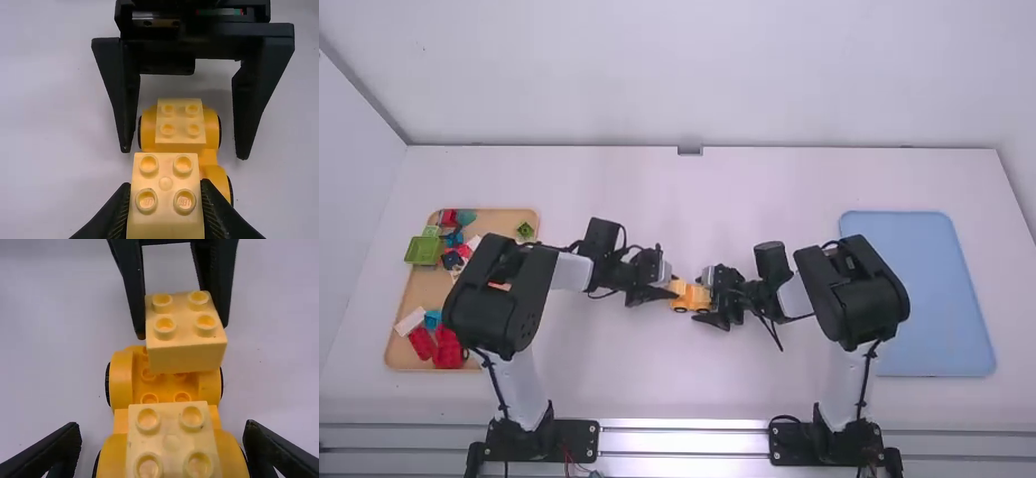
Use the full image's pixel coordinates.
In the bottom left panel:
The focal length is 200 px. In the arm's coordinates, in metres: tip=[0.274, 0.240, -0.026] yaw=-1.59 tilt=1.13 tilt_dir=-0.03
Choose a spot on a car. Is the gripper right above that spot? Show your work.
Car: pixel (121, 383)
Where the gripper would land: (161, 432)
Offset right in the picture: about -0.019 m
Offset up in the picture: about 0.020 m
Picture right, in the arm's axes = (cos(yaw), sin(yaw)) = (cos(-1.59), sin(-1.59)) = (-0.019, -1.000)
Picture up, in the arm's axes = (-sin(yaw), cos(yaw)) = (1.000, -0.019)
Move = offset right * picture right + offset up * picture up = -0.019 * (-0.019, -1.000) + 0.020 * (1.000, -0.019) = (0.020, 0.019) m
New position = tip + move = (0.274, 0.240) + (0.020, 0.019) = (0.294, 0.259) m
Distance to move = sqrt(0.020^2 + 0.019^2) = 0.028 m
Lined up (within 0.02 m)? 0.028 >= 0.02, so no
